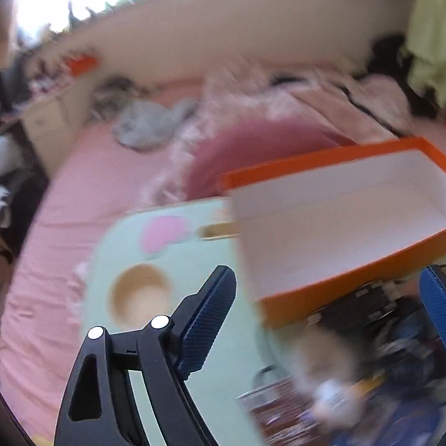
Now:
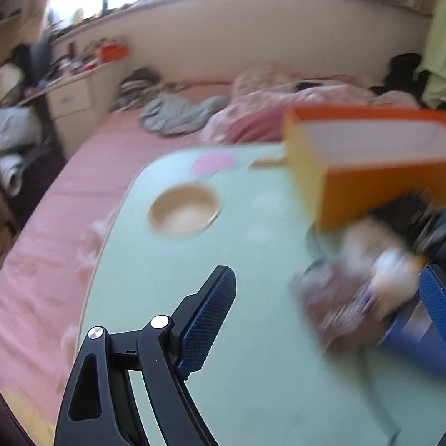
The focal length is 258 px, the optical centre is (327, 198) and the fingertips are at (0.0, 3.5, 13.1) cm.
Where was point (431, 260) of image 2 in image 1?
[381, 381]
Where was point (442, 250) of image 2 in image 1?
[398, 364]
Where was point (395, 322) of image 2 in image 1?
[340, 440]
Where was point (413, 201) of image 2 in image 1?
[374, 292]
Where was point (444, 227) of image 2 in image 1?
[403, 340]
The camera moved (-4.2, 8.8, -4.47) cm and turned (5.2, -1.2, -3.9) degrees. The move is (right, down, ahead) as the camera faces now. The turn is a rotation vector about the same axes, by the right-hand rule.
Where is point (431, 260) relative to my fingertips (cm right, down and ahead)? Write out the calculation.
Match in image 1: (381, 381)
Lens distortion: too large to triangulate
Depth ~ 18.2 cm
Right of the camera ~ 7.9 cm
Down from the camera ~ 4.8 cm
Offset = (right, down, depth) - fingertips = (7.9, 4.8, 18.2) - (0.0, 3.5, 13.1) = (7.9, 1.3, 5.1) cm
Would closing now pinch that exact spot? no
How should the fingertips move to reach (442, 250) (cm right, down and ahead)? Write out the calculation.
Match in image 1: (398, 364)
Lens distortion: too large to triangulate
Depth ~ 17.9 cm
Right of the camera ~ 8.7 cm
Down from the camera ~ 3.9 cm
Offset = (right, down, depth) - fingertips = (8.7, 3.9, 17.9) - (0.0, 3.5, 13.1) = (8.7, 0.4, 4.8) cm
Would closing now pinch that exact spot? no
